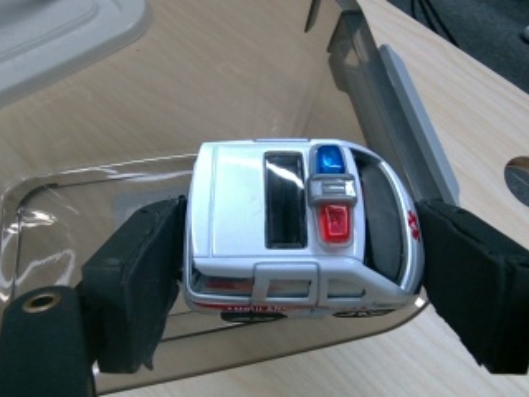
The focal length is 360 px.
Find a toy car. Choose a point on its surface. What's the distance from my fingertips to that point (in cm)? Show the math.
Where the fingertips would meet: pixel (295, 219), depth ~ 11.2 cm
Toy car: pixel (305, 250), depth ~ 8.0 cm
Ahead = object depth - fingertip depth = 8.0 - 11.2 = -3.2 cm
Right of the fingertips ~ 0.0 cm
Down from the fingertips ~ 0.5 cm
Total distance = sqrt(ahead**2 + right**2 + down**2) = sqrt((-3.2)**2 + 0.0**2 + 0.5**2) = 3.2 cm
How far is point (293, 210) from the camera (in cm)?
8.5
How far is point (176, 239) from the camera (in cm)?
9.0
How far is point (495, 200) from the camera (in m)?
0.28
